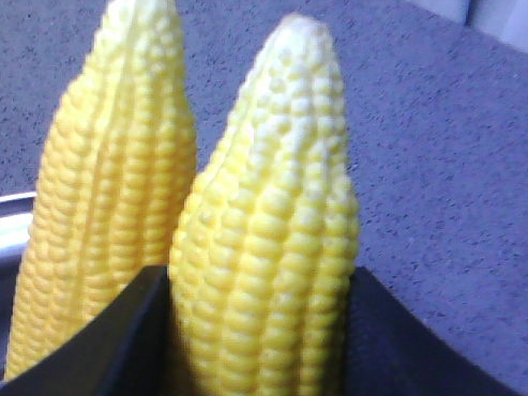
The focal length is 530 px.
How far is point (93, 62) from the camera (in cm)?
10.9
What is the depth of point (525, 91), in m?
0.393
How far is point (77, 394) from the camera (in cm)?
6.9
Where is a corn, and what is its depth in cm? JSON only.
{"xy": [265, 243], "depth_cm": 8.9}
